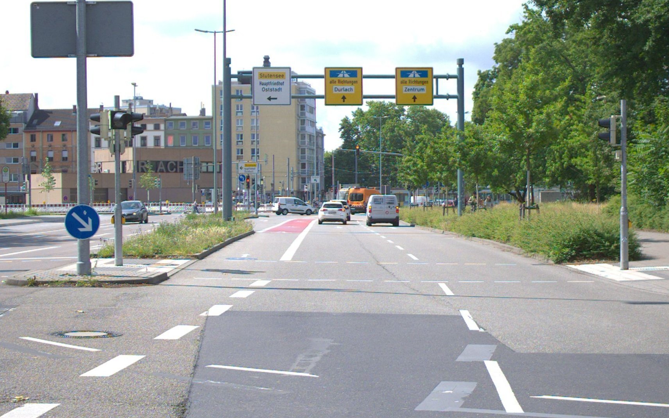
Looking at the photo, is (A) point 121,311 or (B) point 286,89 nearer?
(A) point 121,311

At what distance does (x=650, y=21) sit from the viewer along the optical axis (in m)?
49.0

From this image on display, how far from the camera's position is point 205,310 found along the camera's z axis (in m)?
17.3

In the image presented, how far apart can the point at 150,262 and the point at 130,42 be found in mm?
5882

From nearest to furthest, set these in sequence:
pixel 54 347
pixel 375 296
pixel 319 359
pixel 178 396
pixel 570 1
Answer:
pixel 178 396 → pixel 319 359 → pixel 54 347 → pixel 375 296 → pixel 570 1

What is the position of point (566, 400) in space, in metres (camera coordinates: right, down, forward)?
(1.71, 1.40, 9.84)

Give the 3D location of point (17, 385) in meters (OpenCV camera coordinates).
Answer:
(-2.45, 1.36, 10.39)

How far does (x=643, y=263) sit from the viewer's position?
93.5 ft

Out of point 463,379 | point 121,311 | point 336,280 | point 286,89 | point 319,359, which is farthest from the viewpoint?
point 286,89

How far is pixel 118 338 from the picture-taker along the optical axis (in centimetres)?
1385

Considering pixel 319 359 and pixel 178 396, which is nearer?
pixel 178 396

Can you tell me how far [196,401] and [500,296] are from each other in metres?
11.4

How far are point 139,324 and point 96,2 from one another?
931 centimetres

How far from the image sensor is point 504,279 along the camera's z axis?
2443cm

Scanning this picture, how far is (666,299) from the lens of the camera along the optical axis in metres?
20.1

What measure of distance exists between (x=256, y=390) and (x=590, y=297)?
442 inches

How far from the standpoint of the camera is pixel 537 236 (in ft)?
113

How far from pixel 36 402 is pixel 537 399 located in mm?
3632

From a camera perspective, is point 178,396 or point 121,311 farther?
point 121,311

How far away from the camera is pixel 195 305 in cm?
1790

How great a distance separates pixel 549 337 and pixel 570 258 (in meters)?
16.6

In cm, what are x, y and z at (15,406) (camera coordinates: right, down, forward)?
(-222, 137, 935)

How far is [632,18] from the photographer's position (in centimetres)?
5478
